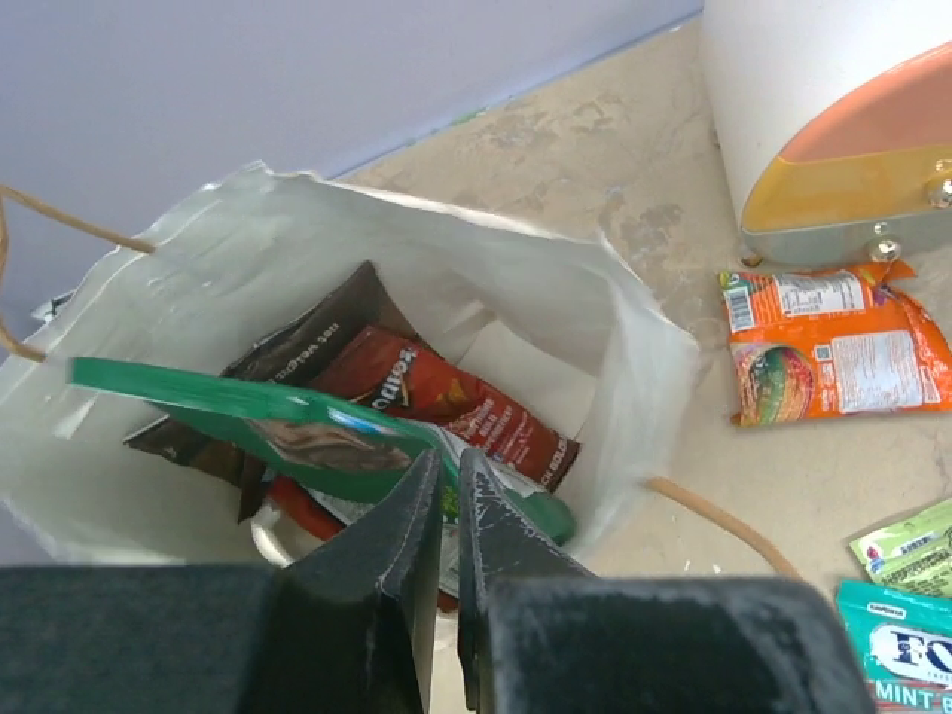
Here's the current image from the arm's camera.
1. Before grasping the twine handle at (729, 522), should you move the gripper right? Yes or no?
Yes.
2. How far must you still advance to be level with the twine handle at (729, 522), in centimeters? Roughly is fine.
12
